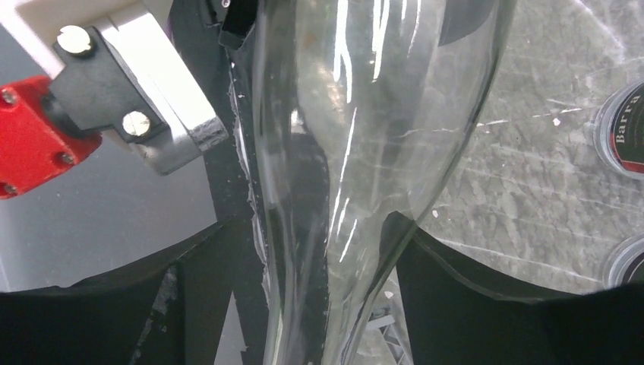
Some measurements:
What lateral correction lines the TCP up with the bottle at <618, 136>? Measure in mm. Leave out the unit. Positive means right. +242
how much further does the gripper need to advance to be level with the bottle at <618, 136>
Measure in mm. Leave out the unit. 118
